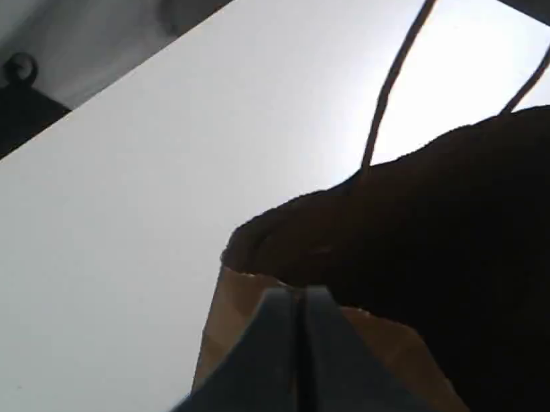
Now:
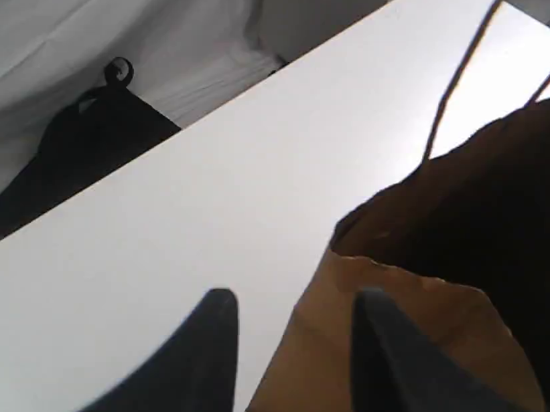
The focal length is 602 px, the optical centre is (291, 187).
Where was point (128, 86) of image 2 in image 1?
[34, 85]
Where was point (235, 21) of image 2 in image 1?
[145, 7]
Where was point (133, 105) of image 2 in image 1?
[38, 103]
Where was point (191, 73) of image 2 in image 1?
[104, 65]
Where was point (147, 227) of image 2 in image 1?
[30, 224]
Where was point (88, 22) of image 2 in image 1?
out of view
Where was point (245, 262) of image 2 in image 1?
[145, 249]
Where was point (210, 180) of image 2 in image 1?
[100, 166]
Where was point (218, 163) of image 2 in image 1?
[109, 147]
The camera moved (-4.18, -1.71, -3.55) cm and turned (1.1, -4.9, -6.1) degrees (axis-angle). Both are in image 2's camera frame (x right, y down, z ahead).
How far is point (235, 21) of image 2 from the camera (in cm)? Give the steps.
Match in image 1: (145, 7)
Lens distortion: small
Without the rotation = (145, 7) rotated by (-1.1, 4.9, 6.1) degrees = (218, 11)
Shift in x = 218 - 235 = -17 px
Pixels from centre = 218 - 291 = -73 px
Depth = (focal length * move right - pixels from centre * move ahead) / shift = (602 * (-4.18) - (-73) * (-3.55)) / (-17) = (-2516.36 - 259.15) / (-17) = -2775.51 / (-17) = 163.3 cm
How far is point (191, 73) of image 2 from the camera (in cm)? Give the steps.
Match in image 1: (104, 65)
Lens distortion: small
Without the rotation = (104, 65) rotated by (-1.1, 4.9, 6.1) degrees = (173, 63)
Shift in x = 173 - 191 = -18 px
Pixels from centre = 173 - 291 = -118 px
Depth = (focal length * move right - pixels from centre * move ahead) / shift = (602 * (-4.18) - (-118) * (-3.55)) / (-18) = (-2516.36 - 418.9) / (-18) = -2935.26 / (-18) = 163.1 cm
